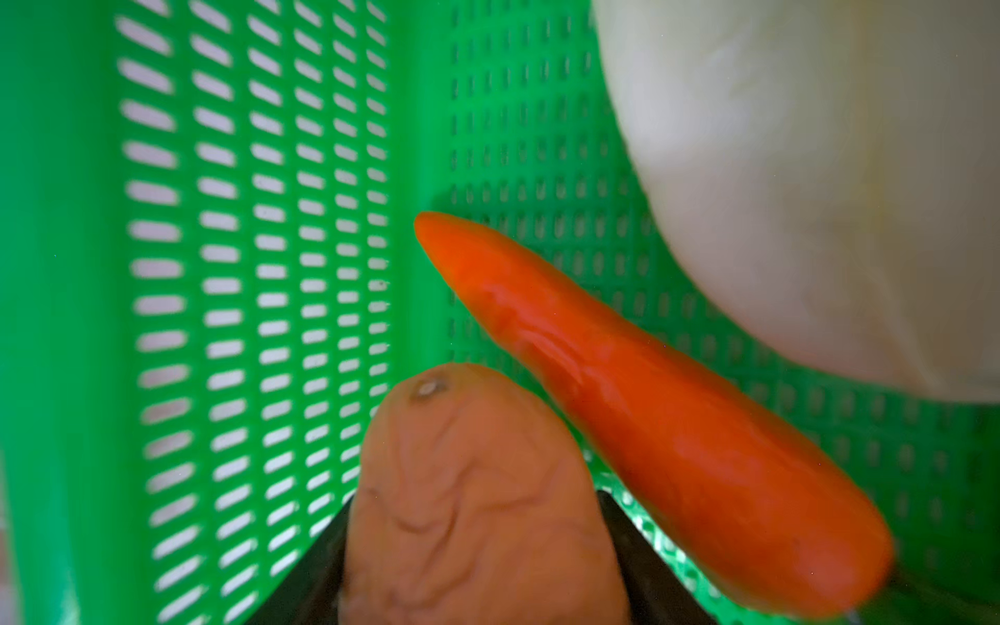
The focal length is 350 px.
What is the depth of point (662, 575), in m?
0.069
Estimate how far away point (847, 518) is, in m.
0.067
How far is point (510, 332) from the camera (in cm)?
9.9
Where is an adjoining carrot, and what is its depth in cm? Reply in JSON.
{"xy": [751, 500], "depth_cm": 7.1}
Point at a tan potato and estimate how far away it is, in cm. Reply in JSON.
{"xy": [480, 541], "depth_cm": 6.6}
